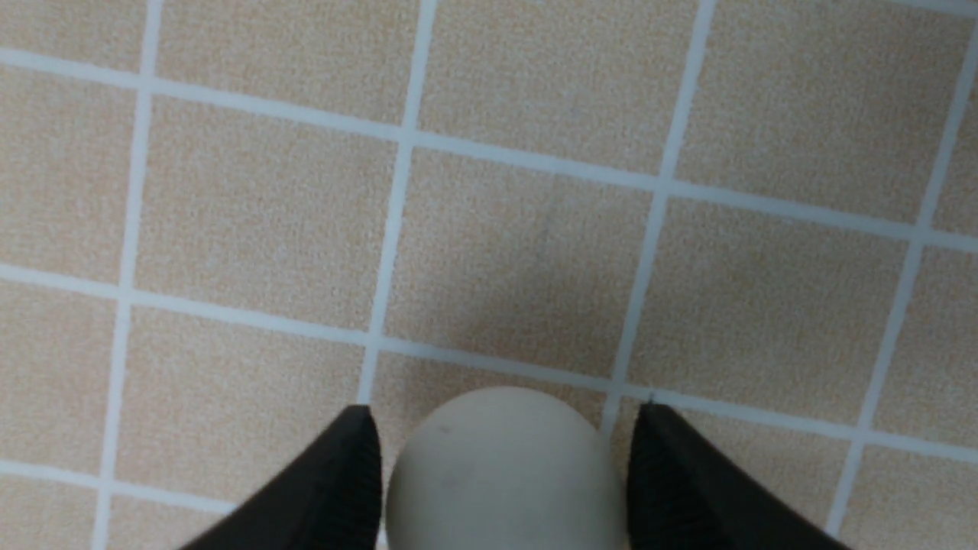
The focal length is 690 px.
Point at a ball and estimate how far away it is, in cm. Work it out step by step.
Pixel: (504, 480)
Edges: (394, 468), (616, 468)
Apparent size = 616 − 394 = 222 px
Real size ≈ 3.5 cm
Depth = focal length × real size / apparent size = 690 × 3.5 / 222 = 10.9 cm
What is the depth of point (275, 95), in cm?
12.3
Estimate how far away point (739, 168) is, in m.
0.124
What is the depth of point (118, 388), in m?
0.133
